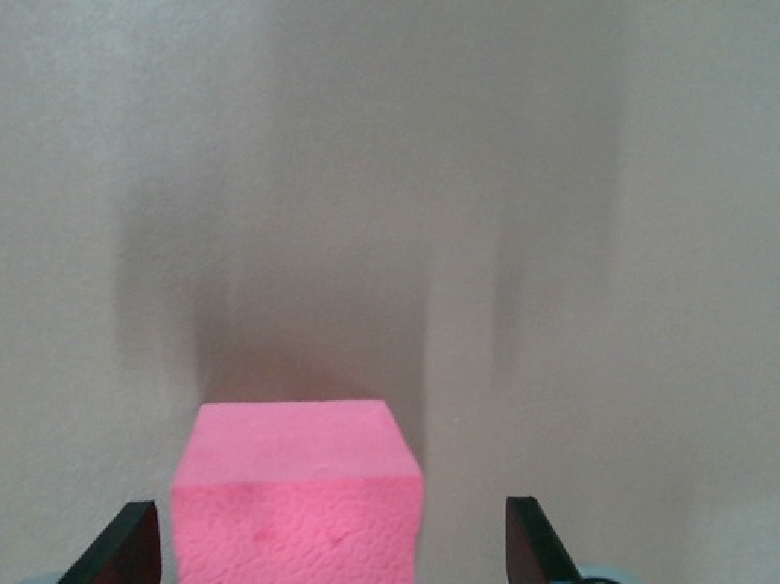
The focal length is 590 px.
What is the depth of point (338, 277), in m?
0.19
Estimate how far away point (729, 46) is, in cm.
20.2
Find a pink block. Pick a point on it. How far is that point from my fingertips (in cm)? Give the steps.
Where the fingertips would meet: pixel (332, 508), depth: about 16.4 cm
Pink block: pixel (298, 496), depth: about 13.5 cm
Ahead = object depth - fingertip depth = 13.5 - 16.4 = -2.9 cm
Right of the fingertips: about -0.6 cm
Down from the fingertips: about -1.3 cm
Straight-line distance = sqrt(ahead^2 + right^2 + down^2) = sqrt((-2.9)^2 + (-0.6)^2 + (-1.3)^2) = 3.2 cm
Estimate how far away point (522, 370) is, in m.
0.20
